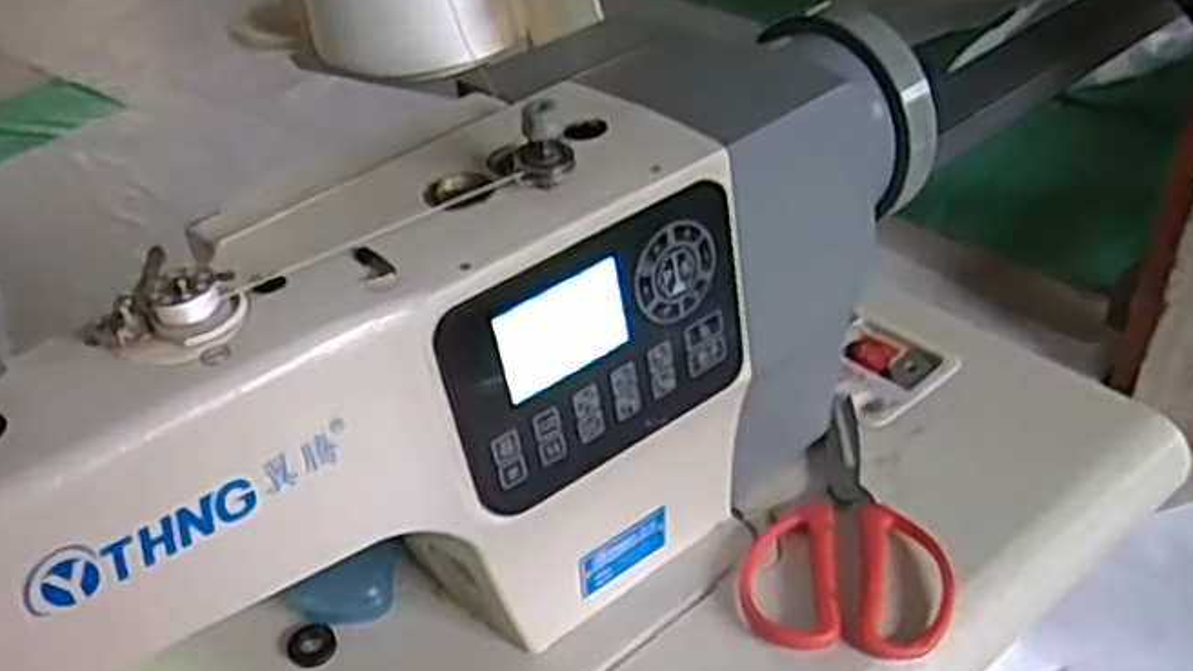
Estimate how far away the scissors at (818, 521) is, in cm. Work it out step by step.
Opposite edges: (848, 394), (849, 647)
True size across the line of sight ~ 13.6 cm
Size in pixels = sqrt((849 - 848)**2 + (647 - 394)**2) = 253 px
Focal length ~ 1140 px
Distance = focal length * true size / size in pixels = 1140 * 13.6 / 253 = 61.3 cm
